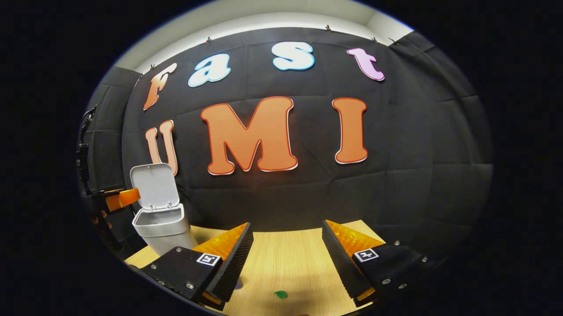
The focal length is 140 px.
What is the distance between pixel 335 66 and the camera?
55.3 centimetres

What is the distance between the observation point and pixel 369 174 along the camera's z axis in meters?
0.71

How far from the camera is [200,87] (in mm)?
608
